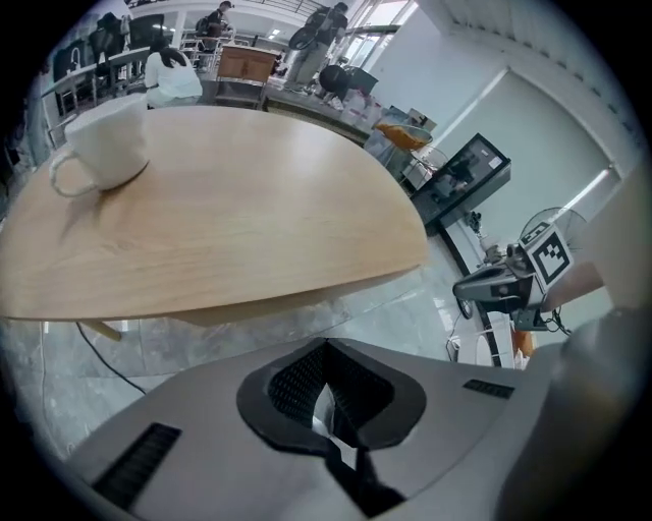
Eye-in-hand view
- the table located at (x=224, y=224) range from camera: 141 mm
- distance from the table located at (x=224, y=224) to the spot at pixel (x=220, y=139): 200 mm
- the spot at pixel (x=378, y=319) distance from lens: 747 mm
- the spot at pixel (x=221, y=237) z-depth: 134 mm
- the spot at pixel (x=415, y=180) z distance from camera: 2063 mm
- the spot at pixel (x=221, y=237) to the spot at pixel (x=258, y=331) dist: 494 mm
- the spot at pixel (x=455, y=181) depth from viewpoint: 1044 mm
